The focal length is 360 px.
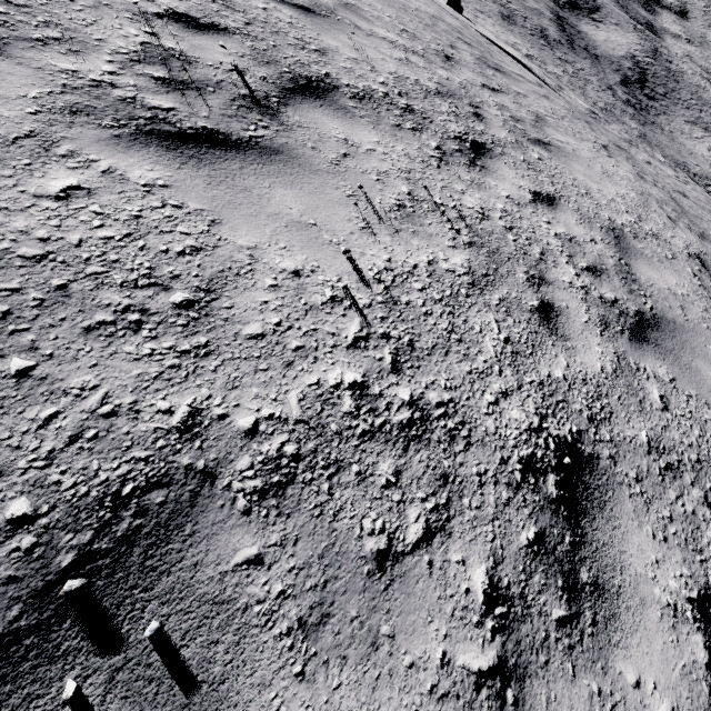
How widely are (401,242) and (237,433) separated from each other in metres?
1.83

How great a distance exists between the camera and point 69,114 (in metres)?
2.05

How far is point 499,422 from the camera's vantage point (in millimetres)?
1999

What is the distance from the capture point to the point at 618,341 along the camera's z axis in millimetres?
3016

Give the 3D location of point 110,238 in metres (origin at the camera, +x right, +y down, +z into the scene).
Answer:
(-1.17, -0.56, 1.69)

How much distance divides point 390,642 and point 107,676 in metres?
0.88

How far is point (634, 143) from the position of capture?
1917cm

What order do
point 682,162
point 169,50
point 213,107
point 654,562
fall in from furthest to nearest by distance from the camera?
point 682,162 → point 169,50 → point 213,107 → point 654,562

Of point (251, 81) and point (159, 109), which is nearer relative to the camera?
point (159, 109)

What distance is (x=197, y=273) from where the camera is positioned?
69.5 inches

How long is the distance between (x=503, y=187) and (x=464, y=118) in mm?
1698

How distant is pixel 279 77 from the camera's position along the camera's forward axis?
11.1ft

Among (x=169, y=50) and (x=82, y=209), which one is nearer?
(x=82, y=209)

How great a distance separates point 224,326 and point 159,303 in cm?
30

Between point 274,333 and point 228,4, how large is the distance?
4315mm

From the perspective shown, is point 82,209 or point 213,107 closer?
point 82,209

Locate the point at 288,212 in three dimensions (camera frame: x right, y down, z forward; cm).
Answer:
(-44, -93, 231)

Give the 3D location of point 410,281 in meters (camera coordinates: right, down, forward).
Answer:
(0.37, -0.50, 2.39)

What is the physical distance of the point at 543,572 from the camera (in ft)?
5.37

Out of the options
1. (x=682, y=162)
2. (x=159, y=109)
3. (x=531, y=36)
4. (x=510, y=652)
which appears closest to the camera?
(x=510, y=652)

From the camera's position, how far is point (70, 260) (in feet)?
5.12

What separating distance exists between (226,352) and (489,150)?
4.59 metres

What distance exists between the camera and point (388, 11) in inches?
284
